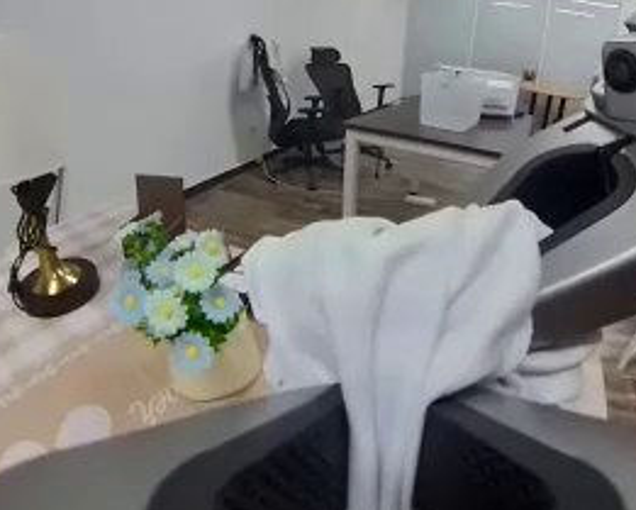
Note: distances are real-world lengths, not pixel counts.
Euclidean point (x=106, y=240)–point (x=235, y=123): 210.8 cm.
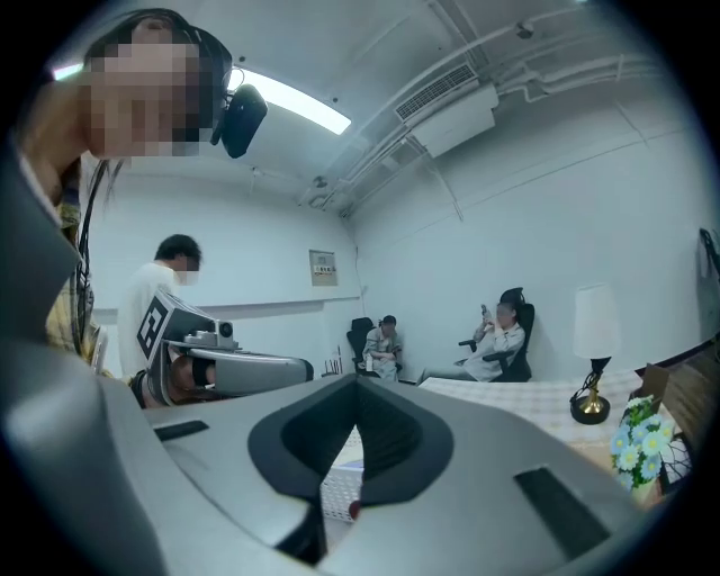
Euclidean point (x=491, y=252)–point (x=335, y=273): 189.2 cm.
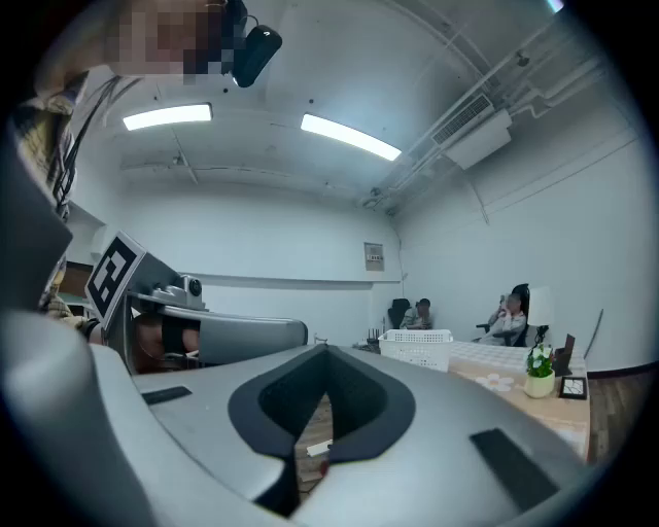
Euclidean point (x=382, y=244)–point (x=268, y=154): 238.8 cm.
